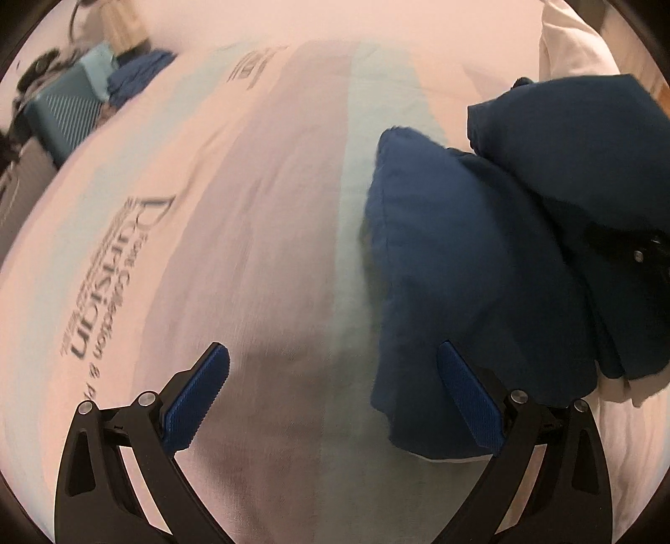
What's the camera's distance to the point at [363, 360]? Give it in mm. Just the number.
150

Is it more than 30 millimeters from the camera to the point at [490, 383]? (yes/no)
yes

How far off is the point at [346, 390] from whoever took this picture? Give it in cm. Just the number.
14.0

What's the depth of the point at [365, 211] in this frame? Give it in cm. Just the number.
20.6

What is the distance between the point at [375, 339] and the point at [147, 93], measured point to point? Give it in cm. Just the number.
77.3

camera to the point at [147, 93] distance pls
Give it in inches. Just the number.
16.4

